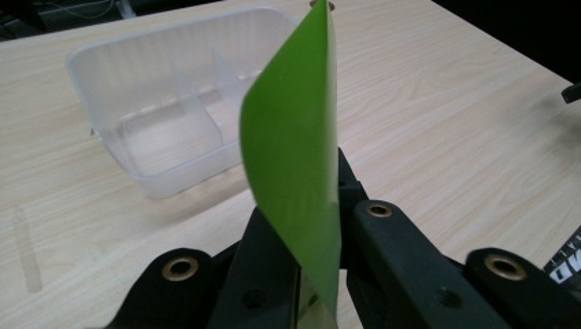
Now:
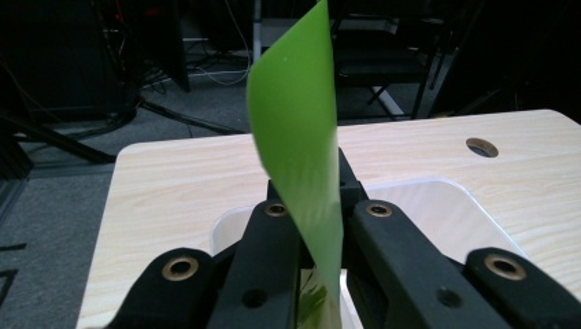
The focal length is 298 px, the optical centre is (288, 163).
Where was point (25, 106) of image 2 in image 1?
out of view
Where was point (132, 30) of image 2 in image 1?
out of view
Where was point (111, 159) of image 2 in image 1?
out of view
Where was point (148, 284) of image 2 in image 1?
on the gripper
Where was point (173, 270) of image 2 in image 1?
on the gripper
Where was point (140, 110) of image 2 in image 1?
out of view
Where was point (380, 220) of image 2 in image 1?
on the gripper
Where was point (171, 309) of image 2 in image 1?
on the gripper
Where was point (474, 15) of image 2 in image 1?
out of view
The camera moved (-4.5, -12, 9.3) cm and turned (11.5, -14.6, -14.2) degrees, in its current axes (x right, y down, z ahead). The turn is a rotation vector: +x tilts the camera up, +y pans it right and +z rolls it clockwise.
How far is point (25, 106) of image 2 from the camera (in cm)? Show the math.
In image 1: out of view, so can't triangulate
Estimated depth ≈ 115.9 cm
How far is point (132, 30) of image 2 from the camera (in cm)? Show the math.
In image 1: out of view, so can't triangulate
Estimated depth ≈ 157.0 cm
